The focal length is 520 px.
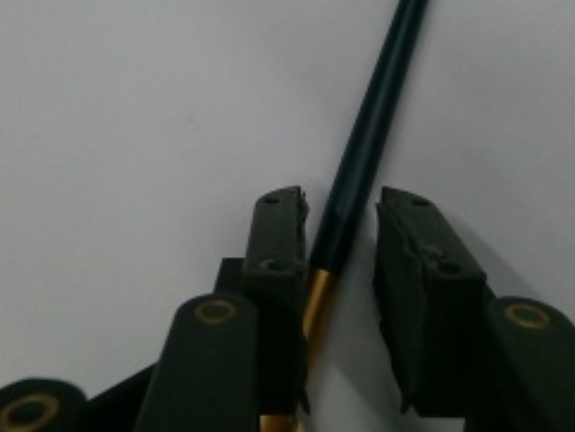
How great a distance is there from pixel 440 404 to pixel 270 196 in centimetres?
4.2

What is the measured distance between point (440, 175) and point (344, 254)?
1.18 inches

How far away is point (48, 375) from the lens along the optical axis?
11.5 cm

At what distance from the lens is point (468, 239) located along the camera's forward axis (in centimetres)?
10.9

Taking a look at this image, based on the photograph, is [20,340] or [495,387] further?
[20,340]

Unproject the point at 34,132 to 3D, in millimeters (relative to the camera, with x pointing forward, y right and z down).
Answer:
(127, -63, -21)

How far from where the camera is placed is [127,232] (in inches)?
4.68

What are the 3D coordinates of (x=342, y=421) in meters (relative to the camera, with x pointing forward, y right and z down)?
(0.105, 0.011, 0.041)

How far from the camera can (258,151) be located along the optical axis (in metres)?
0.118

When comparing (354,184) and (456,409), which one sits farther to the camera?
(354,184)

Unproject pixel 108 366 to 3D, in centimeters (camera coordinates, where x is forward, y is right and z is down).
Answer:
(11.4, -3.9, 3.2)

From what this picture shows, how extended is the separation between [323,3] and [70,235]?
8.1cm

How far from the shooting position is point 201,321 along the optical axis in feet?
0.214

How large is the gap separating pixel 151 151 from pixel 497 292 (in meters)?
0.082

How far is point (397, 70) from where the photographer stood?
0.116 meters

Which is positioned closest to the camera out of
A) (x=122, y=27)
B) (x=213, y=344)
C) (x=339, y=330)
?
(x=213, y=344)

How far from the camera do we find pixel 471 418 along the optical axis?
0.071 m

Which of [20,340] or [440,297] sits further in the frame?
[20,340]

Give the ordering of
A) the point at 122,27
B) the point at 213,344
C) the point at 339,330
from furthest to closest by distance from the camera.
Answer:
1. the point at 122,27
2. the point at 339,330
3. the point at 213,344

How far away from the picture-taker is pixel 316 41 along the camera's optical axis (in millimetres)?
122

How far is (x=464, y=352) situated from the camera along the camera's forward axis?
2.73 inches

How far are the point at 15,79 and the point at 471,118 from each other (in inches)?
4.43

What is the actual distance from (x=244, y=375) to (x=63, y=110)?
9.7 centimetres
